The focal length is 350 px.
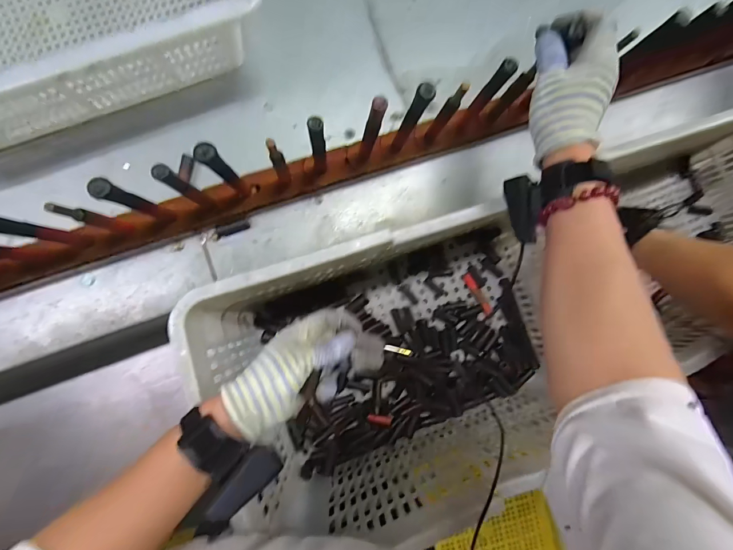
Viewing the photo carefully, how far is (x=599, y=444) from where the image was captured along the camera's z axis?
0.731ft

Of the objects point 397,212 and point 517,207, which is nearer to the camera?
point 517,207

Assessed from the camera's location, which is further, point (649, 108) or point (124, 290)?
point (649, 108)

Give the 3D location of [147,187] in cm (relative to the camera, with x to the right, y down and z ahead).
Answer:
(-31.2, -12.4, 49.8)

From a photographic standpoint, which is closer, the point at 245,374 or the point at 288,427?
the point at 245,374

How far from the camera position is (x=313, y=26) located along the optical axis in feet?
1.707

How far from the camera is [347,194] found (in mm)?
515

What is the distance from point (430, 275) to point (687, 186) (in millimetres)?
565

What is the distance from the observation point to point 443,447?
0.547 meters

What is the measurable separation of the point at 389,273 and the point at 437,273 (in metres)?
0.095

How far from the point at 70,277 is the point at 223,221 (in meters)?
0.210

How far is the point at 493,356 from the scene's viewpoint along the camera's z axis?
68.0 cm

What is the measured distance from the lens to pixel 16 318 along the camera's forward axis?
0.447 m

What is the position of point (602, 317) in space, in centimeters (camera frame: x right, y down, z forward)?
(18.0, 3.2, 26.6)

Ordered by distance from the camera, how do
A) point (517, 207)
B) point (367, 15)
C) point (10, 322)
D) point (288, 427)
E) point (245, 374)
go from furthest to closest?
point (288, 427)
point (367, 15)
point (10, 322)
point (517, 207)
point (245, 374)

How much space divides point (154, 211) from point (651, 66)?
0.726 metres

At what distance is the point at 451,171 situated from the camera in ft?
1.748

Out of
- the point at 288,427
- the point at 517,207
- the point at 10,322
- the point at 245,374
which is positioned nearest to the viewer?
the point at 245,374

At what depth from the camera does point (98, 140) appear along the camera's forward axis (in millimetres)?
498

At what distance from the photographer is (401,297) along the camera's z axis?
0.673 meters

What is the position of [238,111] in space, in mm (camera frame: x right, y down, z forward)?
(-189, -241, 514)

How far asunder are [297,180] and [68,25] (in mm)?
369

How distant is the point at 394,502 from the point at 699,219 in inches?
31.93
